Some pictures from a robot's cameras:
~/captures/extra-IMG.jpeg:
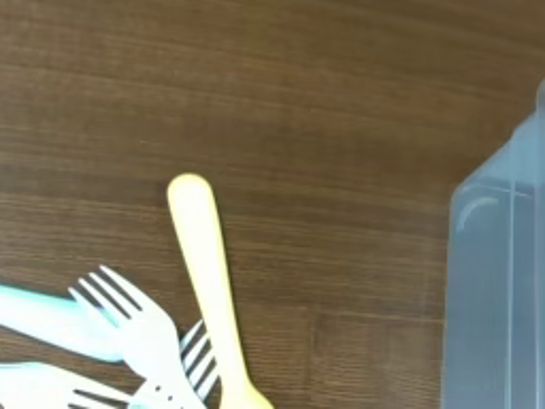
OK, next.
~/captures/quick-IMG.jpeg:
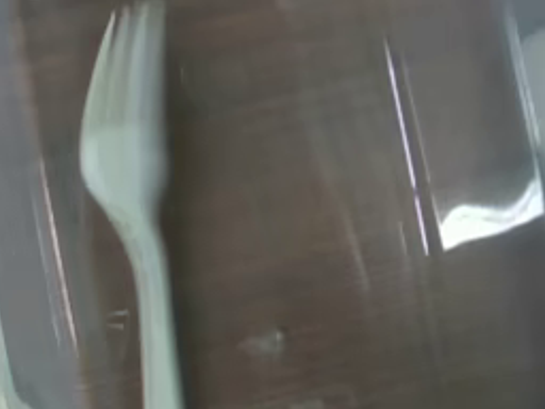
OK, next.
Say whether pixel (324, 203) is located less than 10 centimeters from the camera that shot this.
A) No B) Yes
A) No
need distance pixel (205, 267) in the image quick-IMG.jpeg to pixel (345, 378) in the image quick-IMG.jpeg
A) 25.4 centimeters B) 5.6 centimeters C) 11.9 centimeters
B) 5.6 centimeters
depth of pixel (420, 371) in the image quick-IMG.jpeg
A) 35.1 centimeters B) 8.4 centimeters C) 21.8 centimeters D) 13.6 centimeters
C) 21.8 centimeters
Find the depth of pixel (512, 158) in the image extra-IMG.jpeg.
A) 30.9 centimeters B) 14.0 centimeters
A) 30.9 centimeters
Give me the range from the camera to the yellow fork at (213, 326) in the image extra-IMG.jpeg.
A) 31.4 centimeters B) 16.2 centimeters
A) 31.4 centimeters
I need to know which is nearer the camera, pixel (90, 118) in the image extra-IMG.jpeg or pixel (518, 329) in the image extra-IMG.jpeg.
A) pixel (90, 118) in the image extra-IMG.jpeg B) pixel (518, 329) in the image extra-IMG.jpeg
B) pixel (518, 329) in the image extra-IMG.jpeg
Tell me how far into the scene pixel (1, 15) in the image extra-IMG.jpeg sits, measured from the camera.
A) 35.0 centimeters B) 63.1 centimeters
A) 35.0 centimeters
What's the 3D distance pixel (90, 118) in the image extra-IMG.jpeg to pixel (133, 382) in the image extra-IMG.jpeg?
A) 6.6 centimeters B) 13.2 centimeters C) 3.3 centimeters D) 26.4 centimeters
B) 13.2 centimeters
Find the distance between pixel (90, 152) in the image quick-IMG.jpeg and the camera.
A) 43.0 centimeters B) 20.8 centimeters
B) 20.8 centimeters
